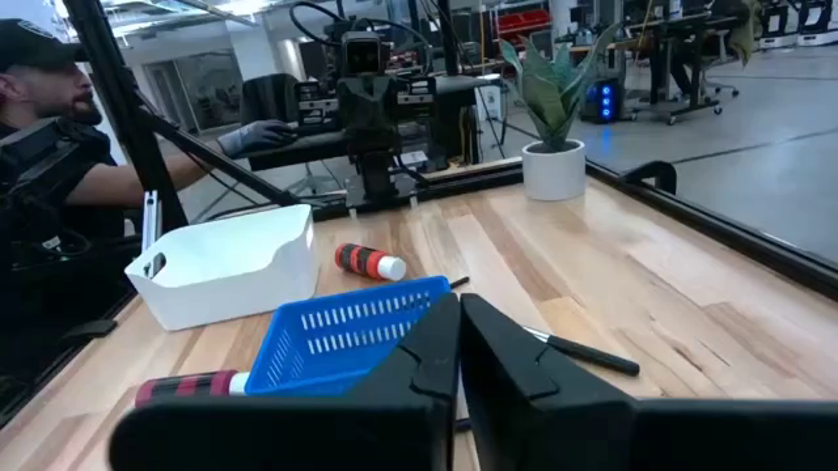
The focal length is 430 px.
Shifting the gripper to the camera's left: is that moving closer to the white cap at (x=390, y=263)? yes
If I widen the canvas only on the side opposite where the white cap at (x=390, y=263) lies relative to the gripper, do I extend the left or right edge? right
